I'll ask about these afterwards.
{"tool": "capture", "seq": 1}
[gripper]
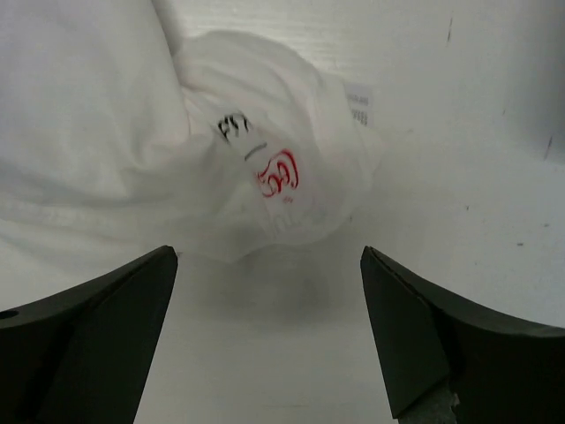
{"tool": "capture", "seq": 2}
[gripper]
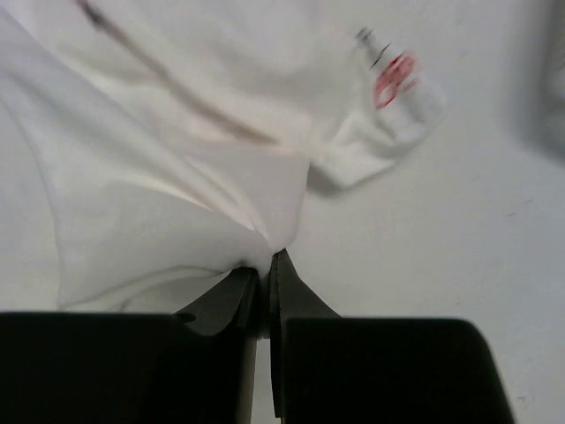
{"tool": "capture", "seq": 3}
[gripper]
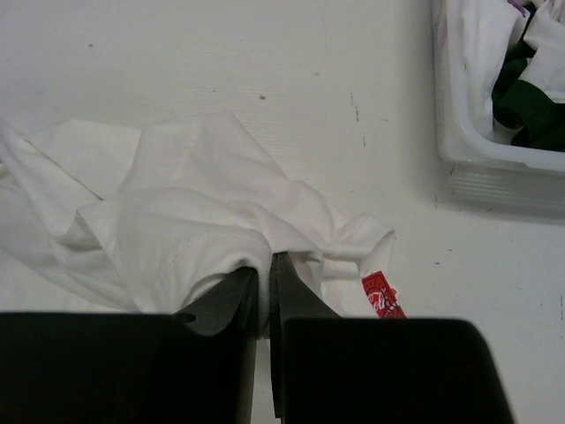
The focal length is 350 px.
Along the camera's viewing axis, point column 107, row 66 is 0.39 meters out.
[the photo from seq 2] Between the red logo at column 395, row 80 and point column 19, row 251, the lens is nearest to point column 19, row 251.
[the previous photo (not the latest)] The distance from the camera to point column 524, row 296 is 0.32 meters.
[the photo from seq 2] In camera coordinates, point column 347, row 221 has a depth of 0.29 meters.
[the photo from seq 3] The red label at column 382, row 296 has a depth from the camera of 0.34 meters.
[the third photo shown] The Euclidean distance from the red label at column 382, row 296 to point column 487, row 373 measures 0.33 meters.
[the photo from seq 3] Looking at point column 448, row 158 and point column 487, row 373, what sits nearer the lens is point column 487, row 373.
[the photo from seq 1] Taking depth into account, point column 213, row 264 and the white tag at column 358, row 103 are 0.14 meters apart.
